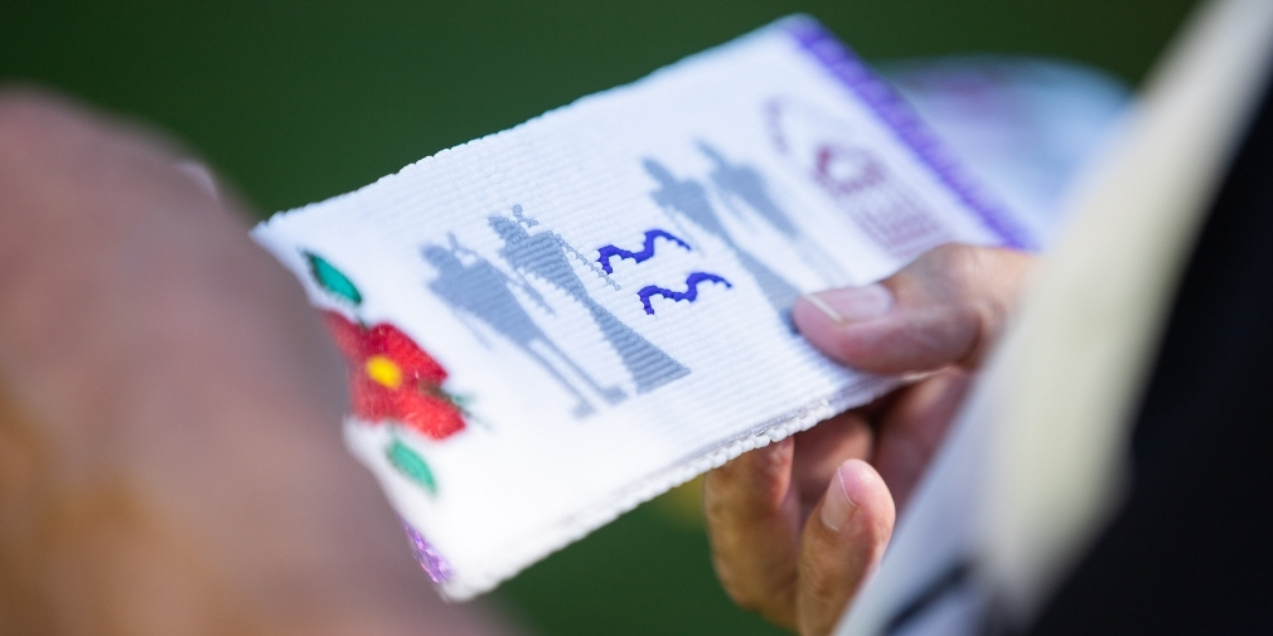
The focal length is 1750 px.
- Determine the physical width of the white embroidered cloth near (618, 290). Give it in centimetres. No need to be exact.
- 9 cm, roughly.
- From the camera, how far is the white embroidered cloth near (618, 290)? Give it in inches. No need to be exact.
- Estimated at 17 in.
